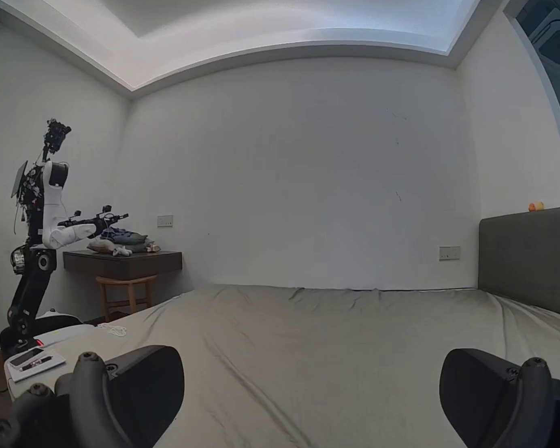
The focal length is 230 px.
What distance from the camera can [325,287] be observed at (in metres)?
1.450

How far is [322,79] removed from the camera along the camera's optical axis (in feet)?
5.113

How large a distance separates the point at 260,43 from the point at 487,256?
2.408 meters

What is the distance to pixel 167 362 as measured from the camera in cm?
7.5

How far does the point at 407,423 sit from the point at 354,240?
121.9cm

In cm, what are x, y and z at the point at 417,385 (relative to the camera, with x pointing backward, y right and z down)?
(-37.3, 30.5, 37.3)

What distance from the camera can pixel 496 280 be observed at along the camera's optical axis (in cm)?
94.0

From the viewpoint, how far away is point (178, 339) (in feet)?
2.253

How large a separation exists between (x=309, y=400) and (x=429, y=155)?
161.8cm

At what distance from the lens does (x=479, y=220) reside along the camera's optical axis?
3.990ft

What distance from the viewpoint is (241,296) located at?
1291 millimetres

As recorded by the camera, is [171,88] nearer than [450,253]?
No

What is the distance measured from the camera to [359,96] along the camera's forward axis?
1486mm

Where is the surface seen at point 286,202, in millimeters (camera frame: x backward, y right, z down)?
(-1546, 42, -146)

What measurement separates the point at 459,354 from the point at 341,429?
0.390 meters

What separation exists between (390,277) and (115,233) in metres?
1.970

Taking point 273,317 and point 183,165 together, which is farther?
point 183,165

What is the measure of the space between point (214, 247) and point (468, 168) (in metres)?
1.965

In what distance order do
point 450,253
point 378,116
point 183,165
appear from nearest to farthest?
point 450,253 < point 378,116 < point 183,165

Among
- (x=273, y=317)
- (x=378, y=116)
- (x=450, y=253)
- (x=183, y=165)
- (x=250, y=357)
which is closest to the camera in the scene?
(x=250, y=357)

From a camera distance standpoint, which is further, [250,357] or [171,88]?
[171,88]

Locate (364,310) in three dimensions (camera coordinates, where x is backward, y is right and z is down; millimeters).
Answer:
(-989, 395, 410)

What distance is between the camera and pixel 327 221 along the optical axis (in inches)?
58.10
